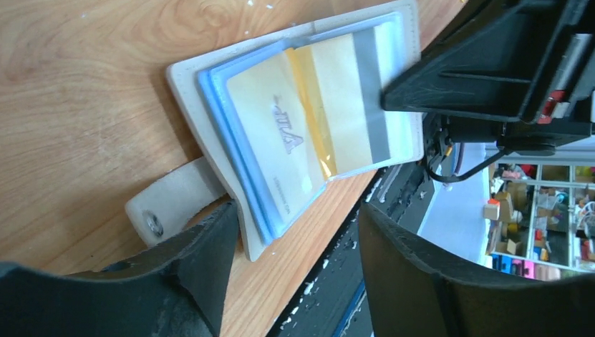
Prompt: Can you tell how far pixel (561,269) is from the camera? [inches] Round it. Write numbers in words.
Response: one hundred thirty-eight inches

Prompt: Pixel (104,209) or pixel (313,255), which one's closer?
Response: pixel (104,209)

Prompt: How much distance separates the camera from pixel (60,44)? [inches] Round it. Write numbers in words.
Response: four inches

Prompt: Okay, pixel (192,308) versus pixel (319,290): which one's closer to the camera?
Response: pixel (192,308)

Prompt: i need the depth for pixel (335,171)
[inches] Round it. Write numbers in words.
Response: eight inches

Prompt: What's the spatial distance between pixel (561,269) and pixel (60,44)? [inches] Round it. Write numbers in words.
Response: one hundred eighty-nine inches

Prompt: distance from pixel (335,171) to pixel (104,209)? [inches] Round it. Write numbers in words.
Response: five inches

